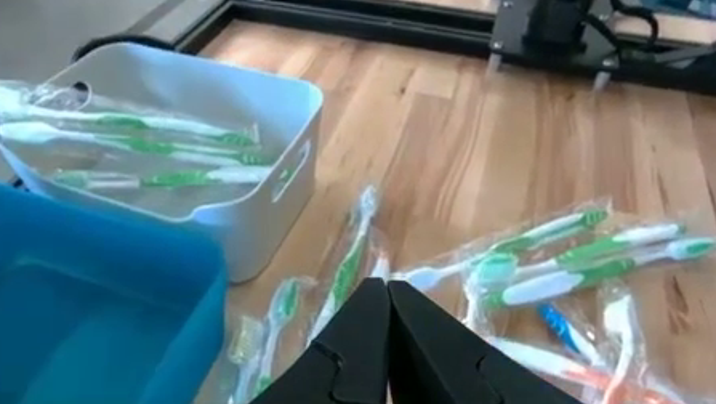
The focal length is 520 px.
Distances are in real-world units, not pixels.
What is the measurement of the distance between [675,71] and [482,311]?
1.246ft

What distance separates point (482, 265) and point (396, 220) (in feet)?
0.28

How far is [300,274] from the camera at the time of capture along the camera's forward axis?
350mm

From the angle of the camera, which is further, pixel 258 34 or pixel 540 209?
pixel 258 34

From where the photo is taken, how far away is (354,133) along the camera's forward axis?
471 millimetres

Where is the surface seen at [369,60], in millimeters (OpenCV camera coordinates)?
(12, -153, 569)

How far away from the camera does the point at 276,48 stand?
58.1 centimetres

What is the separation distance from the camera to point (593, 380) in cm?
28.4

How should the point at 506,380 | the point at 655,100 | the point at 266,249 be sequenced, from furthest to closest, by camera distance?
1. the point at 655,100
2. the point at 266,249
3. the point at 506,380

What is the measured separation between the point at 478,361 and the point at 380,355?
13 millimetres

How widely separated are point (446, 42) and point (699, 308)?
0.36 meters

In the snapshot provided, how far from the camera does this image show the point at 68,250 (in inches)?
13.04

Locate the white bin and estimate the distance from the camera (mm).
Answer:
(167, 140), 374 mm

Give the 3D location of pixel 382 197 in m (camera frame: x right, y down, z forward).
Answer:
(0.019, -0.003, 0.412)

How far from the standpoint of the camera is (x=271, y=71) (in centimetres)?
54.6

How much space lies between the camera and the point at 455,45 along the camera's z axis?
57.7 centimetres

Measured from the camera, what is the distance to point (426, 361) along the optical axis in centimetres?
7.1

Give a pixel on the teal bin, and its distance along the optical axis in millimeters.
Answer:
[16,307], 322 millimeters

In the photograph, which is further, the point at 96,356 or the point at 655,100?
the point at 655,100
